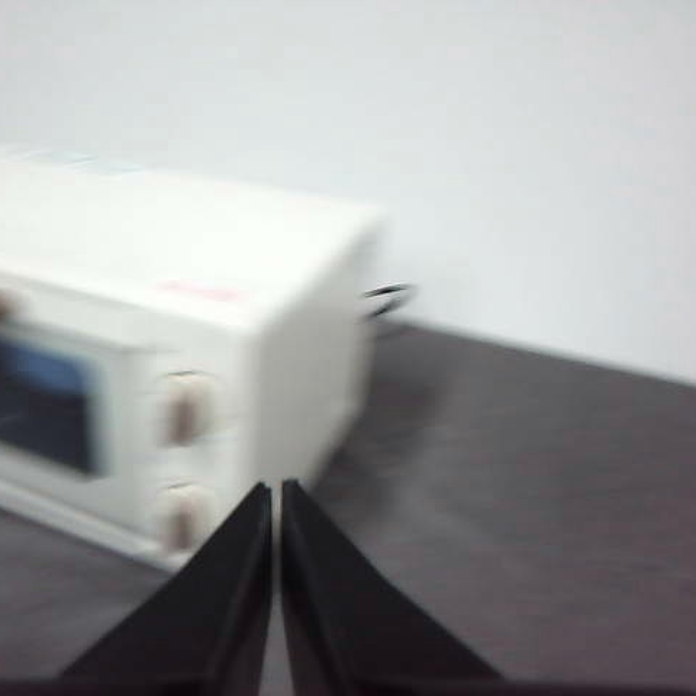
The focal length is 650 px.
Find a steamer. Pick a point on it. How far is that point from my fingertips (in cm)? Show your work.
Where the fingertips would meet: at (277, 503), depth ~ 12.3 cm
Steamer: at (89, 341), depth ~ 35.8 cm
Ahead = object depth - fingertip depth = 35.8 - 12.3 = 23.5 cm
Right of the fingertips ~ -10.1 cm
Down from the fingertips ~ -3.2 cm
Straight-line distance = sqrt(ahead**2 + right**2 + down**2) = sqrt(23.5**2 + (-10.1)**2 + (-3.2)**2) = 25.8 cm
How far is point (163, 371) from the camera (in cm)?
34.0
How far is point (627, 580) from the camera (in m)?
0.44
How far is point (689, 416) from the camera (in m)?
0.61
